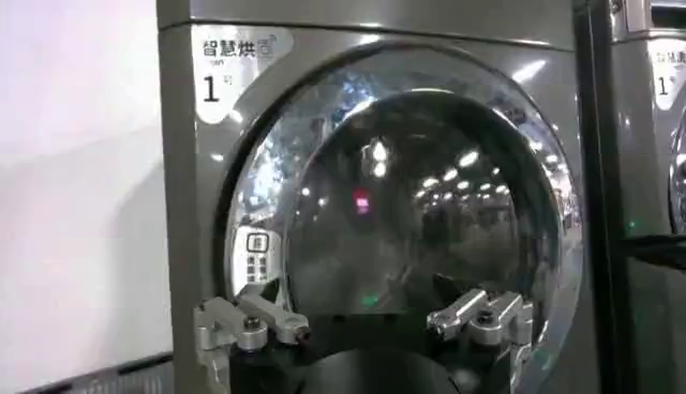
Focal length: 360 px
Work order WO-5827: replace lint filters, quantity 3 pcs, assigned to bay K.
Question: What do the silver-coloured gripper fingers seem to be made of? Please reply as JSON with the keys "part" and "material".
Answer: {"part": "gripper fingers", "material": "metal"}

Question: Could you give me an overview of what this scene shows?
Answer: A dark grey machine with a round, shiny door fills most of the view, and a label with Chinese writing and the number 1 is at its upper left. Part of a similar machine stands to the right, and a pale wall is on the left. Two metallic gripper fingers reach in from the bottom, and many bright lights are reflected in the door.

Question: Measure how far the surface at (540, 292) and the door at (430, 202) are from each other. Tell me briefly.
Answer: The distance from the surface at (540, 292) to the door at (430, 202) is 24.1 cm.

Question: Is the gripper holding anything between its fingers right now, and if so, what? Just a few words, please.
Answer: Nothing, it looks empty.

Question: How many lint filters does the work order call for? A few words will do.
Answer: 3 pcs

